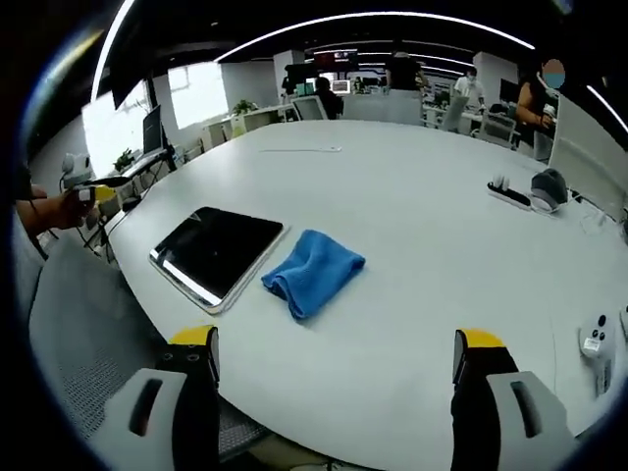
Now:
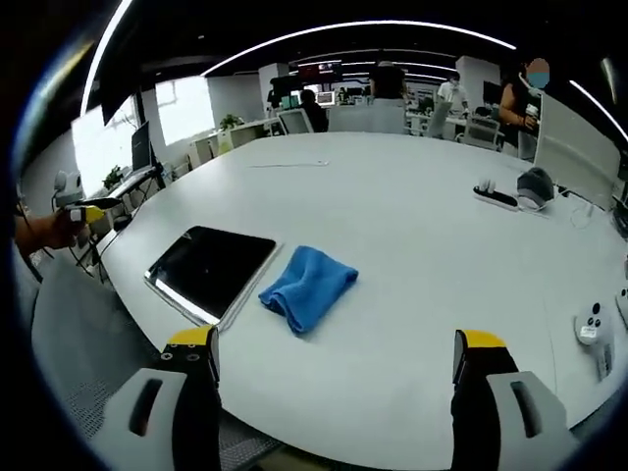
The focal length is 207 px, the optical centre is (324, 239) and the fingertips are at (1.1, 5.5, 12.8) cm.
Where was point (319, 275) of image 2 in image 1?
[324, 261]
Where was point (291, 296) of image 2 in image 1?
[294, 281]
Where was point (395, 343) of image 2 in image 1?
[398, 337]
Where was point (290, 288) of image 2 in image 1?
[294, 273]
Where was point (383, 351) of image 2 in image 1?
[385, 344]
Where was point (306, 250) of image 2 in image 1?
[313, 234]
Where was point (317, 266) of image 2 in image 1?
[323, 251]
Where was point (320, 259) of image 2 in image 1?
[326, 244]
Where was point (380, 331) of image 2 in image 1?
[383, 322]
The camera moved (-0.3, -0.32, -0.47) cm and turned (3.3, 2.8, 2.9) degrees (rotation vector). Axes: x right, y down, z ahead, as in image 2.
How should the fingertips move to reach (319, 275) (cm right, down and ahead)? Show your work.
Match in image 1: (324, 261)
Lens distortion: small
Without the rotation = (324, 261) rotated by (-3.3, -2.8, -2.9) degrees = (315, 273)
Shift in x = 315 - 319 = -4 px, too small to triangulate
Depth by eye: about 22.6 cm
Right of the camera: about -0.6 cm
Down from the camera: about 4.1 cm
From the fingertips = (right, down, depth) - fingertips = (-0.6, 4.1, 22.6) - (1.1, 5.5, 12.8) = (-1.7, -1.4, 9.8) cm
Would closing now pinch that exact spot? no
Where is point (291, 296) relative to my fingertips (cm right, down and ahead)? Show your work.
Match in image 1: (294, 281)
Lens distortion: small
Without the rotation = (294, 281) rotated by (-3.3, -2.8, -2.9) degrees = (286, 296)
Shift in x = 286 - 291 = -5 px, too small to triangulate
Depth by eye: about 19.1 cm
Right of the camera: about -3.2 cm
Down from the camera: about 5.5 cm
From the fingertips = (right, down, depth) - fingertips = (-3.2, 5.5, 19.1) - (1.1, 5.5, 12.8) = (-4.3, 0.0, 6.3) cm
Would closing now pinch that exact spot? no
